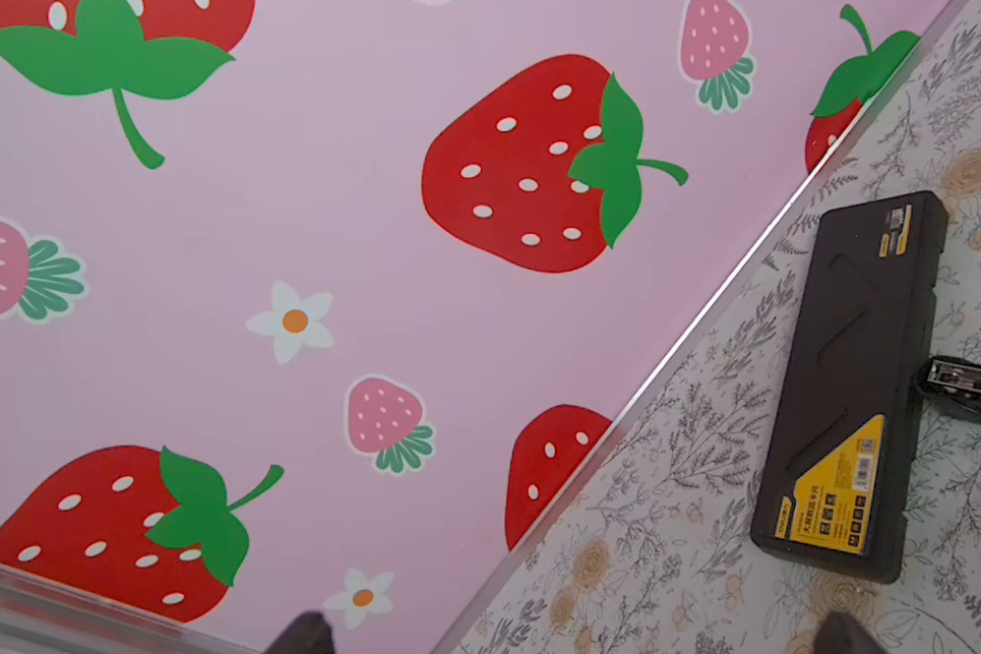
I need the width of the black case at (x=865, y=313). 8.6 cm
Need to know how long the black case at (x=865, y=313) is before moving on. 24.4 cm
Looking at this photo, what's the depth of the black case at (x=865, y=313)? 46.7 cm
